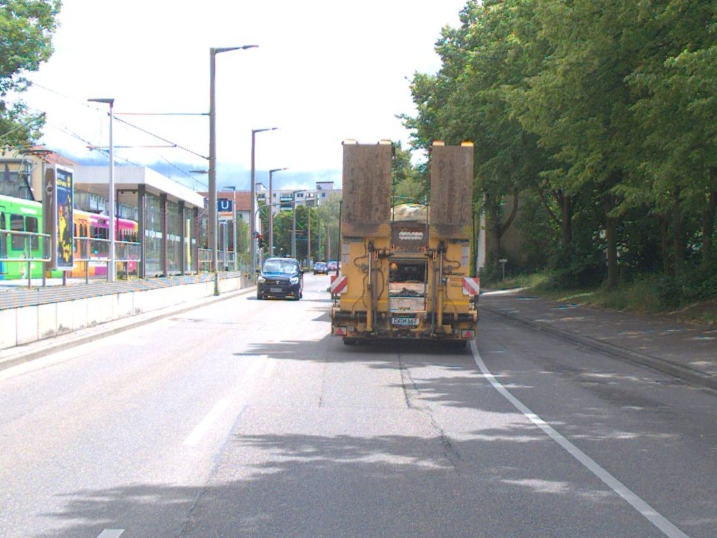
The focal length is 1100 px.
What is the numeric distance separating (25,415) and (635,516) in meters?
6.34

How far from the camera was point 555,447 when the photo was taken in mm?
9276

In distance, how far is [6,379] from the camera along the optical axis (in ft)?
45.2

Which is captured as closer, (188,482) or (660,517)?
(660,517)

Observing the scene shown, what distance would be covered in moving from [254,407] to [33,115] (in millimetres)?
42225

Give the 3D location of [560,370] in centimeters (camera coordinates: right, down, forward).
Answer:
(300, 144, 1623)

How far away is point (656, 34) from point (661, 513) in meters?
17.5

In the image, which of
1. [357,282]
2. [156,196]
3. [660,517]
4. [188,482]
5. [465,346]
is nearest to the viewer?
[660,517]

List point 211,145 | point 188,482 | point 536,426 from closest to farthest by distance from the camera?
point 188,482 < point 536,426 < point 211,145

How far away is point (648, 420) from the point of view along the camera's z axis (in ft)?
36.3

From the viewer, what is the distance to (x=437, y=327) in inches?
722

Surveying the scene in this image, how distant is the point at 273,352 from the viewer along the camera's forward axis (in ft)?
60.9

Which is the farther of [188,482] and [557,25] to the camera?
[557,25]

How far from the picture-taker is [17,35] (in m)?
53.1

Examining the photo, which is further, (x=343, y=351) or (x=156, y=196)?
(x=156, y=196)

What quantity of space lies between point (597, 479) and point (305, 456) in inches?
90.2

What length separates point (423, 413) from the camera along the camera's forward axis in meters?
11.3

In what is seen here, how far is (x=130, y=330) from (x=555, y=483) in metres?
16.6

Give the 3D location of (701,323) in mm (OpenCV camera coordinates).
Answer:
(7518, 1120, 23808)

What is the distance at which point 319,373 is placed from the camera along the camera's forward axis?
1526 cm

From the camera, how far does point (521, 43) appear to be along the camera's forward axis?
84.3ft

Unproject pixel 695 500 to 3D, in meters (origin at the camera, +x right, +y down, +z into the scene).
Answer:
(2.24, 1.46, 7.22)

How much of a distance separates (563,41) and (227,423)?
1318 cm
